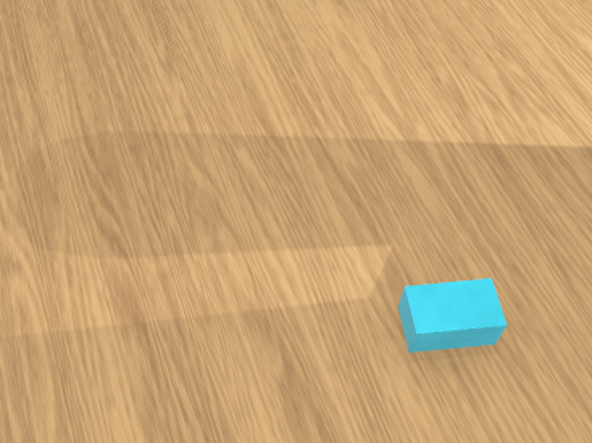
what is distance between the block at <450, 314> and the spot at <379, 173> Approximately 0.140 m
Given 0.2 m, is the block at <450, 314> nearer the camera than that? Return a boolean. False
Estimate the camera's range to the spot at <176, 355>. Approximately 0.488 m
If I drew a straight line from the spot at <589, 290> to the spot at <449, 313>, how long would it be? Approximately 0.114 m
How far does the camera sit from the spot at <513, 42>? Approximately 0.657 m
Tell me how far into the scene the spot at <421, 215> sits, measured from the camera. Approximately 0.555 m
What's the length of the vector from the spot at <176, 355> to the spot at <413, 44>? Approximately 0.349 m
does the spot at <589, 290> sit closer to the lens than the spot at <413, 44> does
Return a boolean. True
